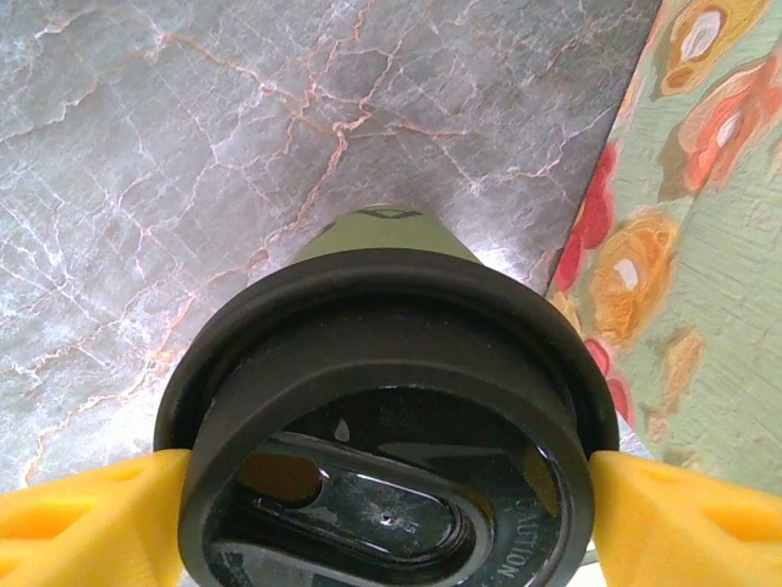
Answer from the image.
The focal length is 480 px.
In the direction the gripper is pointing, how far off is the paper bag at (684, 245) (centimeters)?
4.5 centimeters.
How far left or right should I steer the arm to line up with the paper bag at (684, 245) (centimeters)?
Right by 7.3 centimeters.
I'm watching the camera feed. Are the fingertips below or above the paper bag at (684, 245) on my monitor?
Below.
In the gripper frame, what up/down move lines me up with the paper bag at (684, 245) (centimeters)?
Up by 3.1 centimeters.
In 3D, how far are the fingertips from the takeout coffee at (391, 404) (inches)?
1.0 inches.
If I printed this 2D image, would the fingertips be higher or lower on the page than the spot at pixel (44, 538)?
Higher.
